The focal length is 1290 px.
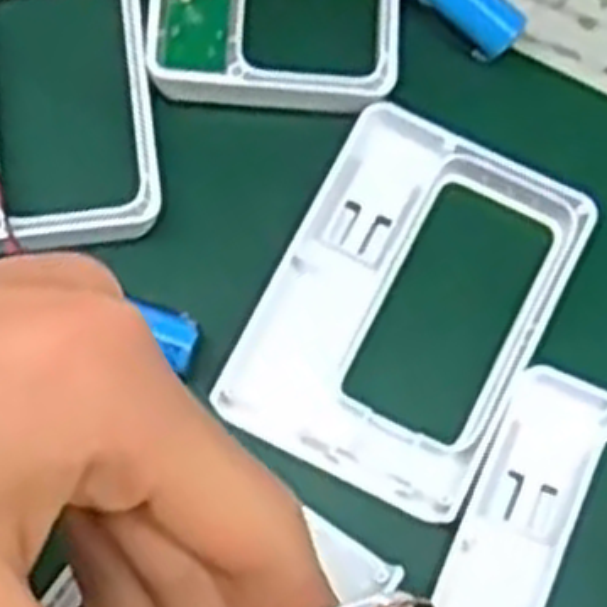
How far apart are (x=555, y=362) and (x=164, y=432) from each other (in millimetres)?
160

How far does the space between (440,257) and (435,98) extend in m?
0.044

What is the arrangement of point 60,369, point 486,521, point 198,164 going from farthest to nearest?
point 198,164 → point 486,521 → point 60,369

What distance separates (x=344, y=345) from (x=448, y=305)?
31mm

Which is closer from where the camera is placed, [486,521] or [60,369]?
[60,369]

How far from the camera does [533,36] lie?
0.369 meters

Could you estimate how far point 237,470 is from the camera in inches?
7.90

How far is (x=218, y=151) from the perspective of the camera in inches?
14.01

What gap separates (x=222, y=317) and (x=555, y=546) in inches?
4.01

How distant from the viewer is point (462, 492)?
0.322 metres

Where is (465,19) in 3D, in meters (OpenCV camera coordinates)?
(0.044, -0.077, 0.356)

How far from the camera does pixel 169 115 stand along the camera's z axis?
358 millimetres

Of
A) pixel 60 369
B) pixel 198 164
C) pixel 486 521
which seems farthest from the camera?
pixel 198 164

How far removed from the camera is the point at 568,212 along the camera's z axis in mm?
341

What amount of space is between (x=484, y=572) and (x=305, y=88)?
135 mm

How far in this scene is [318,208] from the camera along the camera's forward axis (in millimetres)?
341

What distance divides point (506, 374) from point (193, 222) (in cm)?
9.3

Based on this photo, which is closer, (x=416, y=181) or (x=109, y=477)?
(x=109, y=477)

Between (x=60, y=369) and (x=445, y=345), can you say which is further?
(x=445, y=345)

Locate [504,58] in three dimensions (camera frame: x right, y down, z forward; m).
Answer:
(0.056, -0.068, 0.366)

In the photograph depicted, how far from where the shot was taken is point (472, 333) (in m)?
0.342

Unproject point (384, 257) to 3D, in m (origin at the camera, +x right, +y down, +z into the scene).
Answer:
(0.022, -0.012, 0.344)

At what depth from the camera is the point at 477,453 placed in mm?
325
